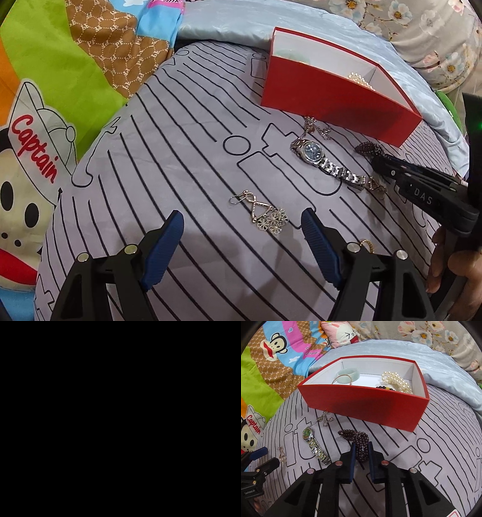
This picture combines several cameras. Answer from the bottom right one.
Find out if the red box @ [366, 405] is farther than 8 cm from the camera yes
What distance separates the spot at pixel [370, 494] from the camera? 8.8 cm
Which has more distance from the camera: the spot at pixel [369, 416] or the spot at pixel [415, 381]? the spot at pixel [415, 381]
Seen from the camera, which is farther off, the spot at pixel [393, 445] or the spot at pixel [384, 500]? the spot at pixel [393, 445]
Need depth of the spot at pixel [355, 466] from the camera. 11.3 cm
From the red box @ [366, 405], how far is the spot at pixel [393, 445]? 6.8 cm
